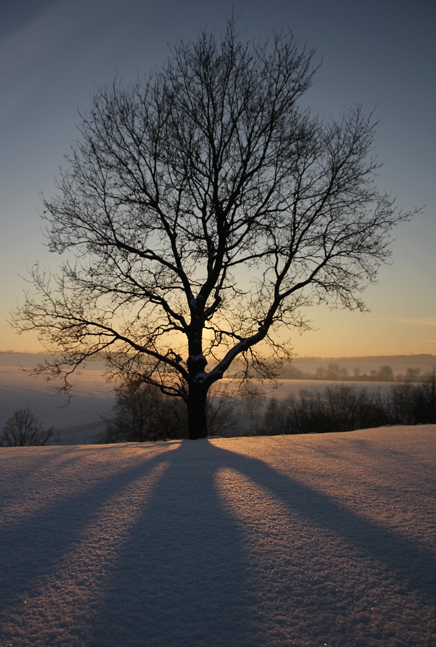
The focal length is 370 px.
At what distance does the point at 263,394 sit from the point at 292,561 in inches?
357

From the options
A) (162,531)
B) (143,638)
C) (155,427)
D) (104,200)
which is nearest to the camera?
(143,638)

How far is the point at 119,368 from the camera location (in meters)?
9.44

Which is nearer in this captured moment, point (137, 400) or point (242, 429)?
point (137, 400)

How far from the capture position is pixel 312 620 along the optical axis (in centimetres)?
165

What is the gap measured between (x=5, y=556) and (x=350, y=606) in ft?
6.37

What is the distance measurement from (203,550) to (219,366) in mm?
7256

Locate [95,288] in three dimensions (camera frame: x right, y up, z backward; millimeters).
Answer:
(-3115, 896, -9289)

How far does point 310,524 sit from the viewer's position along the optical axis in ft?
8.32

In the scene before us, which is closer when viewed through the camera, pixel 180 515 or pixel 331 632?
pixel 331 632

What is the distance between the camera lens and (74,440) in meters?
34.6

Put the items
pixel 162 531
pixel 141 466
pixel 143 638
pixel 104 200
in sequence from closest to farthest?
pixel 143 638 → pixel 162 531 → pixel 141 466 → pixel 104 200

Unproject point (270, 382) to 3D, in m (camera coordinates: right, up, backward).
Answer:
(1.49, -1.66, -10.34)

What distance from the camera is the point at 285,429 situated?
23484mm

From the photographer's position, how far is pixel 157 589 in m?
1.87

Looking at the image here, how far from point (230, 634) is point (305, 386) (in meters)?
51.9

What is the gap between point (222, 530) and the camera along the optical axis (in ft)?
8.01

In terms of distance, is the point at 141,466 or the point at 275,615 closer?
the point at 275,615

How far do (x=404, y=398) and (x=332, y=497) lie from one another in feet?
81.5

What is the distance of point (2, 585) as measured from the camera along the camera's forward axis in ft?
6.27

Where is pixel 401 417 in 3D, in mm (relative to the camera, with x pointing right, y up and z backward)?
(11760, -6036, -23438)

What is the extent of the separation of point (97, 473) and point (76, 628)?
2339 millimetres

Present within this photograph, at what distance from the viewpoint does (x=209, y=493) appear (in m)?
3.15
